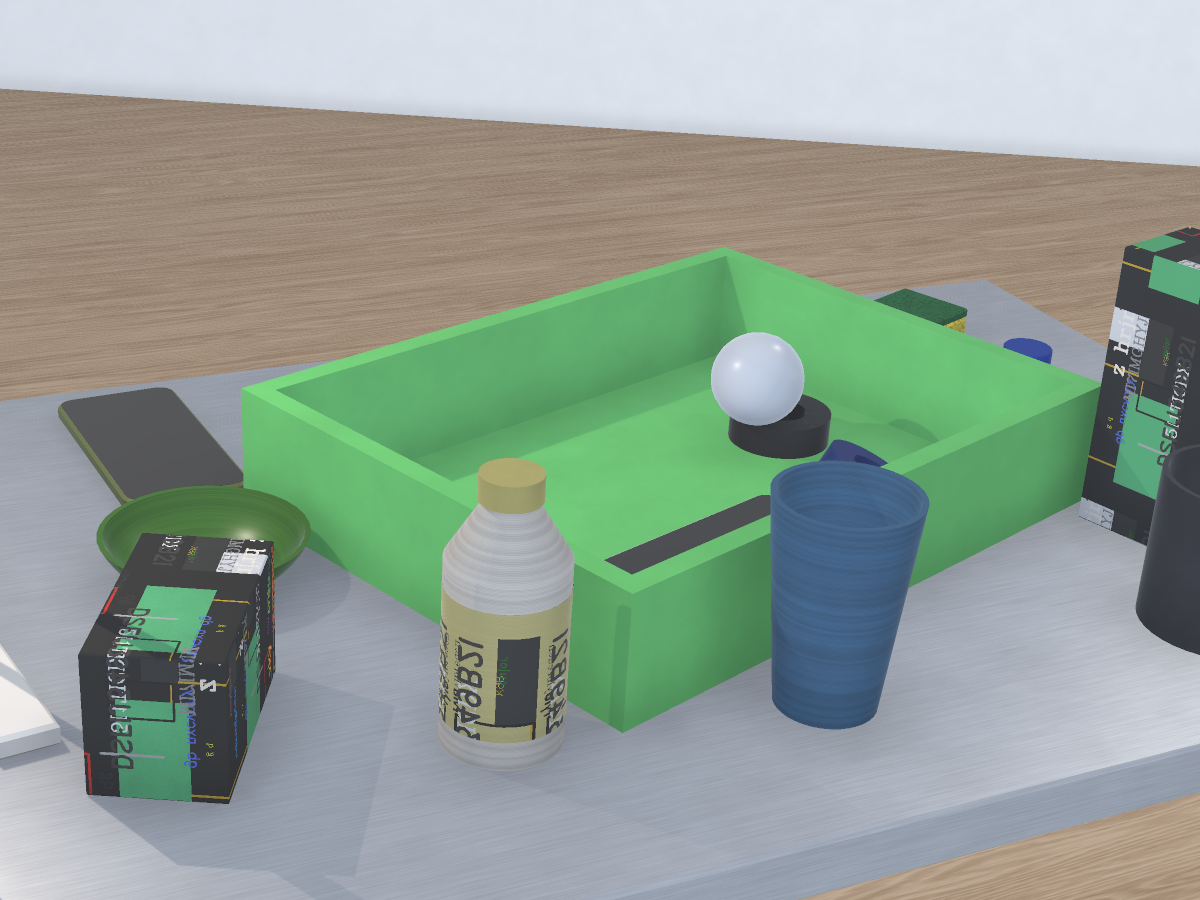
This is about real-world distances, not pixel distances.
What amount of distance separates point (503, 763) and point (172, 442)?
379 millimetres

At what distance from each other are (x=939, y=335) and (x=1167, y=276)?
0.174m

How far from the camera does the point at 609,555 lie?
1.106 metres

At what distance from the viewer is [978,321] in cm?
148.0

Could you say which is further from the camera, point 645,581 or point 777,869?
point 645,581

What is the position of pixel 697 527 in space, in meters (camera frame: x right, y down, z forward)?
(0.055, 0.043, 1.125)

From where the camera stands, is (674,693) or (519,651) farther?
(674,693)

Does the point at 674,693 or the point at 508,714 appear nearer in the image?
the point at 508,714

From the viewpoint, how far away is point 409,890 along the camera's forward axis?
0.833 m

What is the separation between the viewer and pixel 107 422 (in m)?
1.214

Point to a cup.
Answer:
(838, 585)

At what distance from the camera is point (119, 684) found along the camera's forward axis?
2.808 ft

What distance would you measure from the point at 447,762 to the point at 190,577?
0.144 metres

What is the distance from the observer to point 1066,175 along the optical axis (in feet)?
13.990

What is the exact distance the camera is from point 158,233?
3606mm

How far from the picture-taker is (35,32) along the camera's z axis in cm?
435.4

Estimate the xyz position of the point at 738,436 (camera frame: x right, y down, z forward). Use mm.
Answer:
(86, -8, 1244)

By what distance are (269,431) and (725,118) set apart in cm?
338.8
